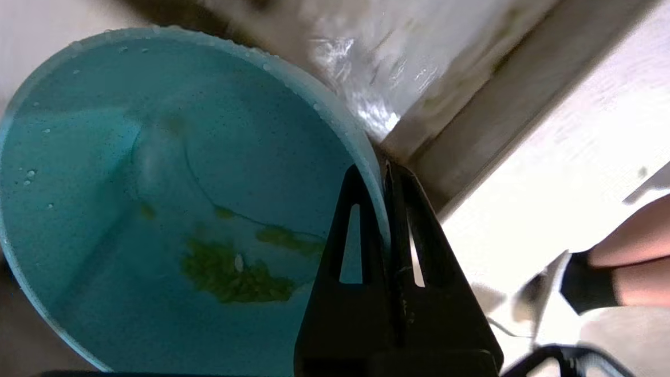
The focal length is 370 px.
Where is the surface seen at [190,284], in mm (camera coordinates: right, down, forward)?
(-61, 41, 158)

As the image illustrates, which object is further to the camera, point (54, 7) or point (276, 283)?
point (54, 7)

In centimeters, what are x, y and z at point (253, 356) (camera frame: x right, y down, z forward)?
(-3.3, 6.7, 14.8)

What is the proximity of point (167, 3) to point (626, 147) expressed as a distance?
17.88 inches

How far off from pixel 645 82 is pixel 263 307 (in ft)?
1.07

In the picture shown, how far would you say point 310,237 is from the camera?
16.4 centimetres

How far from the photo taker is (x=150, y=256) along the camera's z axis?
154 millimetres

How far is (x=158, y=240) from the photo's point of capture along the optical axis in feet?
0.51

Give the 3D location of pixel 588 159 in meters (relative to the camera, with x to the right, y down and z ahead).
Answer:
(0.213, -0.024, 0.300)

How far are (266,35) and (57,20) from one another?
21.7 cm

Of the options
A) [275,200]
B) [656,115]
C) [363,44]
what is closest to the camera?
[275,200]

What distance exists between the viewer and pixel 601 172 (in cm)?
30.0

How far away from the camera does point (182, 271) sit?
15.8cm

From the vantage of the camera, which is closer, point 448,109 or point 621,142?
point 621,142

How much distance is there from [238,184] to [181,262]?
1.63 inches

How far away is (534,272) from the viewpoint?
13.35 inches

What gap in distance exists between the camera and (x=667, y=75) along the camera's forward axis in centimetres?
27.2

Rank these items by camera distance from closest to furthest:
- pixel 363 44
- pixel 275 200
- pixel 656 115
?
pixel 275 200, pixel 656 115, pixel 363 44

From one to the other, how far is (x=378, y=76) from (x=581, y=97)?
26.7cm

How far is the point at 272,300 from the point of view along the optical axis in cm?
16.1

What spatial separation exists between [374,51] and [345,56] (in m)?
0.04

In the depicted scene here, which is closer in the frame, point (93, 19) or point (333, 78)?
point (93, 19)

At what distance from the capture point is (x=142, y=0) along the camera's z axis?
1.209ft
